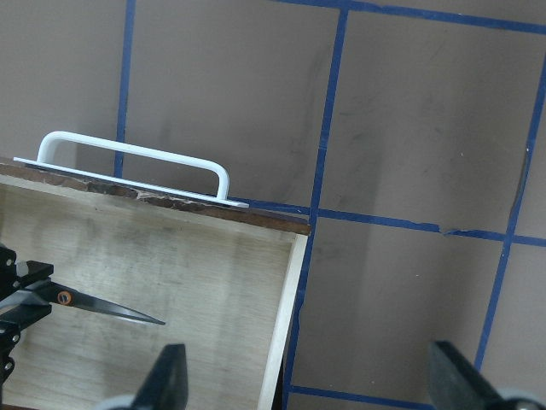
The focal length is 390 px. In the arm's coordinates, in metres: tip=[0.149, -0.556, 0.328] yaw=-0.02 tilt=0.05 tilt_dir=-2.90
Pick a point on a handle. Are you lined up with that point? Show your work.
Handle: pixel (54, 138)
Going straight down, the gripper lands at: (300, 253)
Gap right in the image ≈ -0.212 m
Gap up in the image ≈ 0.099 m
Image right, in the arm's axes = (cos(yaw), sin(yaw)) = (cos(-0.02), sin(-0.02)) = (1.000, -0.020)
Image up, in the arm's axes = (-sin(yaw), cos(yaw)) = (0.020, 1.000)
Move = gap right · image right + gap up · image up = -0.212 · (1.000, -0.020) + 0.099 · (0.020, 1.000) = (-0.210, 0.103) m
New position = tip + move = (0.149, -0.556) + (-0.210, 0.103) = (-0.061, -0.453) m
Distance to move = √((-0.210)² + 0.103²) = 0.234 m
Lined up (within 0.02 m)? 0.234 ≥ 0.02, so no
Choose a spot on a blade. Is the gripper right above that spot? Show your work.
Blade: pixel (52, 292)
Going straight down, the gripper lands at: (300, 253)
Gap right in the image ≈ -0.195 m
Gap up in the image ≈ -0.024 m
Image right, in the arm's axes = (cos(yaw), sin(yaw)) = (cos(-0.02), sin(-0.02)) = (1.000, -0.020)
Image up, in the arm's axes = (-sin(yaw), cos(yaw)) = (0.020, 1.000)
Move = gap right · image right + gap up · image up = -0.195 · (1.000, -0.020) + (-0.024) · (0.020, 1.000) = (-0.195, -0.020) m
New position = tip + move = (0.149, -0.556) + (-0.195, -0.020) = (-0.046, -0.576) m
Distance to move = √((-0.195)² + (-0.020)²) = 0.196 m
Lined up (within 0.02 m)? 0.196 ≥ 0.02, so no
